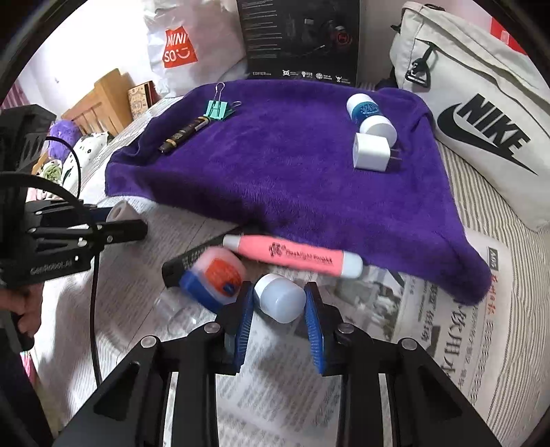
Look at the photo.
Operator: If someone at the camera is told to take the leftmost of the two, which do they pick, the blue lid at [201, 291] or the pink highlighter at [292, 256]?
A: the blue lid
B: the pink highlighter
Robot: A
Operator: Does a push to the right in the image carry the blue lid at [201, 291] away from or toward the pink highlighter at [292, 256]?
A: away from
B: toward
Robot: B
